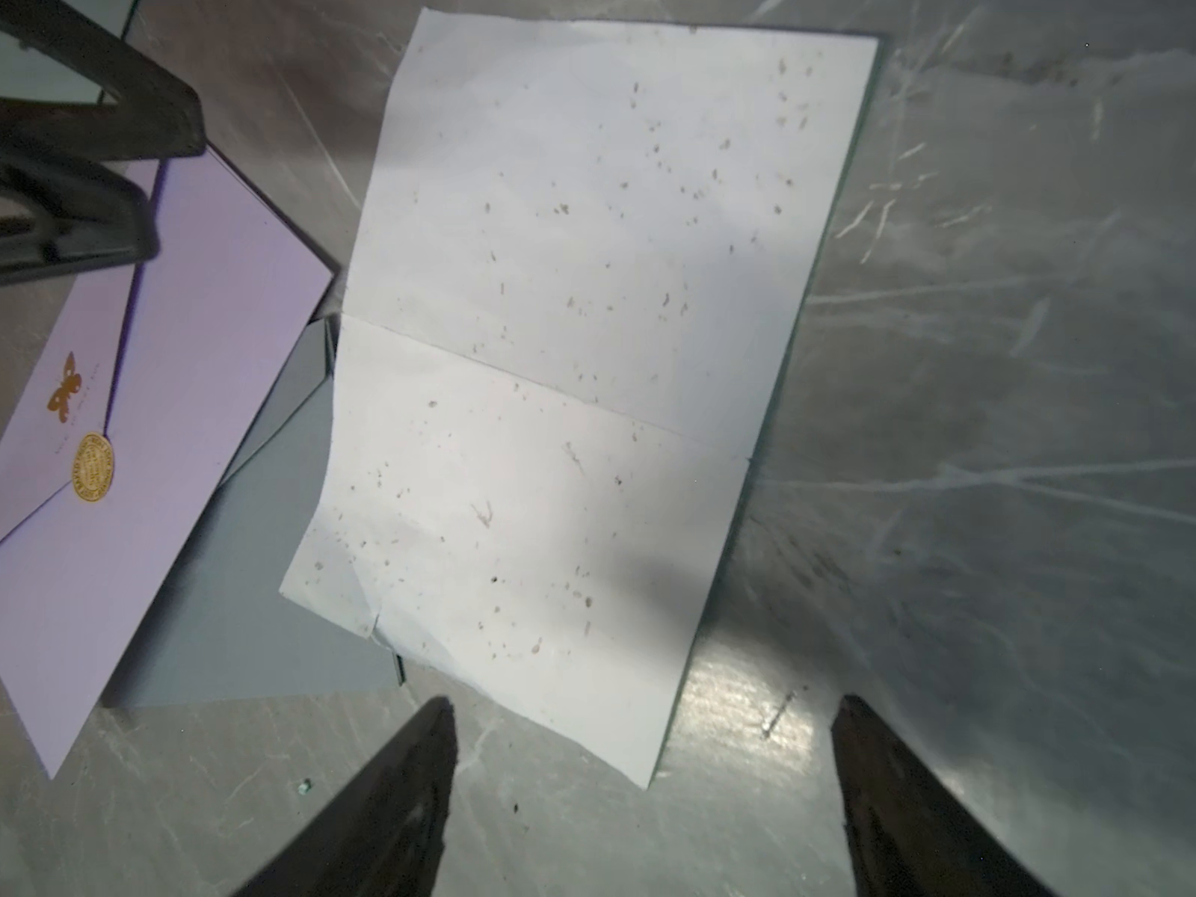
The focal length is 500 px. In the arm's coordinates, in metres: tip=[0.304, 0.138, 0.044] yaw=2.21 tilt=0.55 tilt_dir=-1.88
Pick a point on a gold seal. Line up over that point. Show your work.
Gold seal: at (93, 469)
Where the gripper would land: (692, 649)
Error right in the image: about -0.229 m
Error up in the image: about 0.037 m
Image right, in the arm's axes = (cos(yaw), sin(yaw)) = (cos(2.21), sin(2.21)) = (-0.597, 0.803)
Image up, in the arm's axes = (-sin(yaw), cos(yaw)) = (-0.803, -0.597)
Move = error right * image right + error up * image up = -0.229 * (-0.597, 0.803) + 0.037 * (-0.803, -0.597) = (0.107, -0.206) m
Goal = tip + move = (0.304, 0.138) + (0.107, -0.206) = (0.411, -0.068) m
Distance to move = sqrt(0.107^2 + (-0.206)^2) = 0.232 m
Lined up before the move (within 0.02 m)? 0.232 >= 0.02, so no
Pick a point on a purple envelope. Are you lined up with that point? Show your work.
Purple envelope: at (173, 338)
Where the gripper would land: (692, 649)
Error right in the image: about -0.190 m
Error up in the image: about 0.081 m
Image right, in the arm's axes = (cos(yaw), sin(yaw)) = (cos(2.21), sin(2.21)) = (-0.597, 0.803)
Image up, in the arm's axes = (-sin(yaw), cos(yaw)) = (-0.803, -0.597)
Move = error right * image right + error up * image up = -0.190 * (-0.597, 0.803) + 0.081 * (-0.803, -0.597) = (0.048, -0.201) m
Goal = tip + move = (0.304, 0.138) + (0.048, -0.201) = (0.352, -0.063) m
Distance to move = sqrt(0.048^2 + (-0.201)^2) = 0.207 m
Lined up (within 0.02 m)? 0.207 >= 0.02, so no
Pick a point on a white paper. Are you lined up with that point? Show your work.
White paper: at (611, 166)
Where the gripper would land: (692, 649)
Error right in the image: about -0.022 m
Error up in the image: about 0.115 m
Image right, in the arm's axes = (cos(yaw), sin(yaw)) = (cos(2.21), sin(2.21)) = (-0.597, 0.803)
Image up, in the arm's axes = (-sin(yaw), cos(yaw)) = (-0.803, -0.597)
Move = error right * image right + error up * image up = -0.022 * (-0.597, 0.803) + 0.115 * (-0.803, -0.597) = (-0.079, -0.086) m
Goal = tip + move = (0.304, 0.138) + (-0.079, -0.086) = (0.225, 0.052) m
Distance to move = sqrt((-0.079)^2 + (-0.086)^2) = 0.117 m
Lined up (within 0.02 m)? 0.117 >= 0.02, so no
